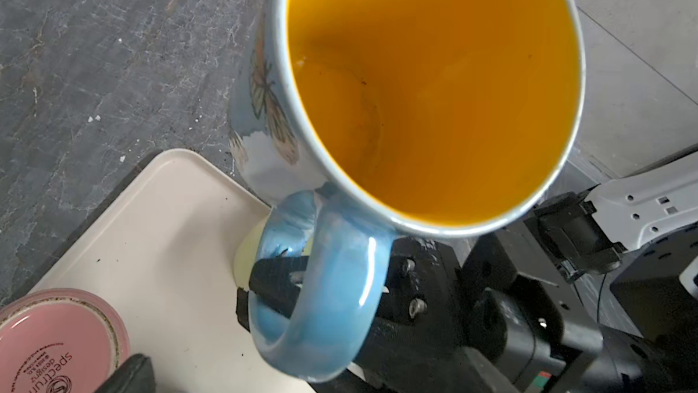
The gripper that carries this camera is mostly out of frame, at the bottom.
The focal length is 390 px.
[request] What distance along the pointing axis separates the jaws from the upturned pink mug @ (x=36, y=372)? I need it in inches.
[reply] 3.3 inches
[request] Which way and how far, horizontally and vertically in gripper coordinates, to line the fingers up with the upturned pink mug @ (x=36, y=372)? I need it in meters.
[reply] left by 0.148 meters; down by 0.113 meters
